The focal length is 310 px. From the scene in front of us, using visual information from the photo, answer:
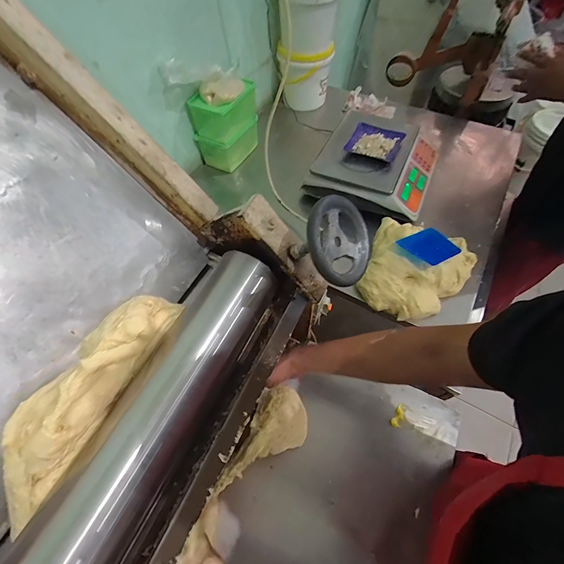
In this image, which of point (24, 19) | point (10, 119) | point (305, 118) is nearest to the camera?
point (24, 19)

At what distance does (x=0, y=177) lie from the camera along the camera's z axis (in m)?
0.40

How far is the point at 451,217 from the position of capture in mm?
1091

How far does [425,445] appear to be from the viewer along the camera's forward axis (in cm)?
64.1

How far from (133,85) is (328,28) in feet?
2.17

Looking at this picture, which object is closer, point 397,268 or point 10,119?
point 10,119

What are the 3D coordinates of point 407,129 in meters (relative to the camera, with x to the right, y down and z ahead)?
(0.357, -0.434, 0.875)

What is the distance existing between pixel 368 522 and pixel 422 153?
0.93m

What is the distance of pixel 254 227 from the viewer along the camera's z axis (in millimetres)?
451

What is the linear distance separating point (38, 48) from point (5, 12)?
1.64 inches

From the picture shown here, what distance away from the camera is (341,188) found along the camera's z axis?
83.8cm

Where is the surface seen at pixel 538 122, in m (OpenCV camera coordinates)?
(1.395, -0.867, 1.668)

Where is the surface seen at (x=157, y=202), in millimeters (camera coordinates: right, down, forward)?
(-214, -137, 528)

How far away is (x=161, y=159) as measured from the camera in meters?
0.47

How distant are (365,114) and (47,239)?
963 mm

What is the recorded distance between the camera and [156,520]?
0.42m

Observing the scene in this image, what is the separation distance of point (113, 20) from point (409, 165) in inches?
30.40

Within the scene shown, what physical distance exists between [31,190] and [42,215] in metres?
0.04

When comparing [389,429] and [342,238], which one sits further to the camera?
[389,429]

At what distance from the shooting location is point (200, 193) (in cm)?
50.2

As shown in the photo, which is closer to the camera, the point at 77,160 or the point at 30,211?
the point at 30,211

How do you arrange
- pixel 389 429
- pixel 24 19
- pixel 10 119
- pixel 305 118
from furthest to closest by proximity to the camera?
pixel 305 118, pixel 389 429, pixel 10 119, pixel 24 19

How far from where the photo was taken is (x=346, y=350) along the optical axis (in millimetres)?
529
